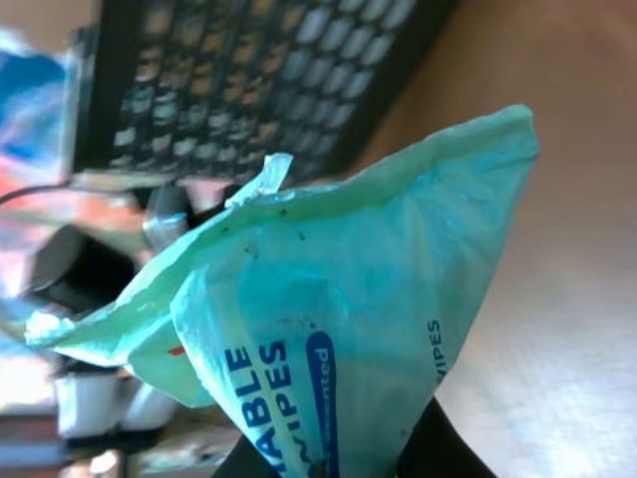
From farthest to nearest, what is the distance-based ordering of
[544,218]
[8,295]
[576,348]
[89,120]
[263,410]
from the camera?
[8,295], [89,120], [544,218], [576,348], [263,410]

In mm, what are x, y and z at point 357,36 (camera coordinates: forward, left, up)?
(359, -33, 170)

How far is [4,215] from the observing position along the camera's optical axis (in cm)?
104.1

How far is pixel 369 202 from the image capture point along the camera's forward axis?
8.0 centimetres

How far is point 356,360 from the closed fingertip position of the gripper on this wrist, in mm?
30

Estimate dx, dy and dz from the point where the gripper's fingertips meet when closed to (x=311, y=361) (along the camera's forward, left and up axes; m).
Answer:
(-0.027, 0.004, 0.015)

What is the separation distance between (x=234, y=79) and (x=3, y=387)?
1.786 metres

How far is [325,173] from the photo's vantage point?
47.7 cm

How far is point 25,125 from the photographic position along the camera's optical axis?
2.851ft

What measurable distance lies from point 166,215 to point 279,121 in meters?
0.155

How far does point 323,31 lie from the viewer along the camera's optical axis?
0.349m

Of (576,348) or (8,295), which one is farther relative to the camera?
(8,295)

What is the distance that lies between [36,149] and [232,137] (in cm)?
72.5

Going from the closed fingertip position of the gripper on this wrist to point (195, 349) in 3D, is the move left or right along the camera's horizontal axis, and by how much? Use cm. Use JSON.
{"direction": "left", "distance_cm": 2.3}

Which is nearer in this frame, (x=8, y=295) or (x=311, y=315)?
(x=311, y=315)

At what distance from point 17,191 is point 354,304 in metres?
1.154

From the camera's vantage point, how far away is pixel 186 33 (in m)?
0.320

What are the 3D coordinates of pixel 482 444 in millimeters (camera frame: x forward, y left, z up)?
(295, -114, -143)

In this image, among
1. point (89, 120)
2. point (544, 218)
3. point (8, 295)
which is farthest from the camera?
point (8, 295)

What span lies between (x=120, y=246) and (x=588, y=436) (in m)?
0.359

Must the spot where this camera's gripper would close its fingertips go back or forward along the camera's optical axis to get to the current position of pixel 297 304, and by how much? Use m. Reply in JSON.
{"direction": "back", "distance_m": 0.023}

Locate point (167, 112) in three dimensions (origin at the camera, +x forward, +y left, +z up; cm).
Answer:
(36.4, 12.6, 10.6)

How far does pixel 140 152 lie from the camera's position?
38.6 centimetres

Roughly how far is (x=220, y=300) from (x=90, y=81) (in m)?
0.324

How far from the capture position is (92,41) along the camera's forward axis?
0.304m

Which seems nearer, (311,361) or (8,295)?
(311,361)

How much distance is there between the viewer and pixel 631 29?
24.1cm
